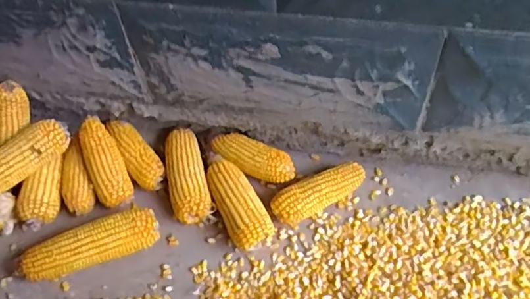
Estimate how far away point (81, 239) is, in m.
0.740
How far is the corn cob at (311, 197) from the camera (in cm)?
80.4
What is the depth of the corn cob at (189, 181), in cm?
82.8
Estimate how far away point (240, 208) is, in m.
0.768
